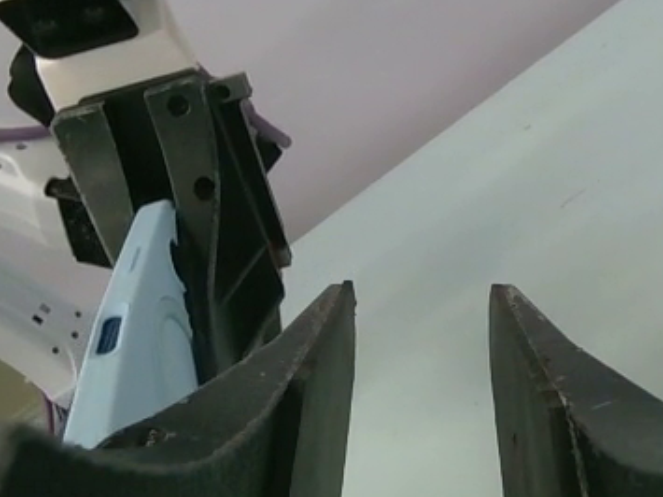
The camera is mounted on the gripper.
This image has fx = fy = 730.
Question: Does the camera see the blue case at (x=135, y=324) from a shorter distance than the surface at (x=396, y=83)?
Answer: Yep

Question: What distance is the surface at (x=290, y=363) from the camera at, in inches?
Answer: 4.0 inches

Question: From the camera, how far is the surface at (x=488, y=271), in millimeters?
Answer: 611 millimeters

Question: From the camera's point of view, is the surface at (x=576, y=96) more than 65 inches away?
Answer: Nope

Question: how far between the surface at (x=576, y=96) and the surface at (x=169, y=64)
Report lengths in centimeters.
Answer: 50.9 centimeters

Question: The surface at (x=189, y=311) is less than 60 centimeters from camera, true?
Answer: Yep

